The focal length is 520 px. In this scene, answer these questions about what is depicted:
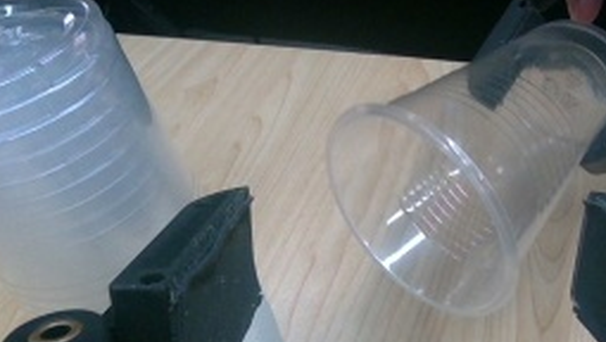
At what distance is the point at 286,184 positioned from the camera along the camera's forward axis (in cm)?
35.0

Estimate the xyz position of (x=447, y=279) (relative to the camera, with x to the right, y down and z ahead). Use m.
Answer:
(0.047, 0.035, 0.161)

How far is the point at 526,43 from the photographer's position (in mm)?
160

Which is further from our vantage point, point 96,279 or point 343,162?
point 343,162

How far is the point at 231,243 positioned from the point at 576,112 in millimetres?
117

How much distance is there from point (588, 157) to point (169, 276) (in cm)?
14.5

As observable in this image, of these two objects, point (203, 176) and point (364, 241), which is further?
point (203, 176)

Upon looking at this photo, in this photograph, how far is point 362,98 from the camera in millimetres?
410

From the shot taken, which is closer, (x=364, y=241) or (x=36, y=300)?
(x=36, y=300)

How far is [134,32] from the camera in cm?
149.8

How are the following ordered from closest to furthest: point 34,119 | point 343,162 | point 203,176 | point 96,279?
1. point 34,119
2. point 96,279
3. point 343,162
4. point 203,176

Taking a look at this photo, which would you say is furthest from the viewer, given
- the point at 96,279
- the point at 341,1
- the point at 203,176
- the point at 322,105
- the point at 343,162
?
the point at 341,1

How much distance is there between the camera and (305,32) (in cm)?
130.3

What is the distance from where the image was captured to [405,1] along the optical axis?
3.401 ft

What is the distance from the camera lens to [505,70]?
147mm

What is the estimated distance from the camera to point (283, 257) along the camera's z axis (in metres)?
0.301

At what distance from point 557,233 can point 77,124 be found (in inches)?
10.04

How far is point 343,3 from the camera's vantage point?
114.1 cm

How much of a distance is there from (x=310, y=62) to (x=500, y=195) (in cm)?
36.0

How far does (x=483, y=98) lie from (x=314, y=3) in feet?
3.669

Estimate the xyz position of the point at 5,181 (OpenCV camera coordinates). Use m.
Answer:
(-0.061, 0.003, 0.116)

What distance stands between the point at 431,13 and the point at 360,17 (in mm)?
178

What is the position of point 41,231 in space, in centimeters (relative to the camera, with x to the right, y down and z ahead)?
(-5.9, 1.4, 12.5)
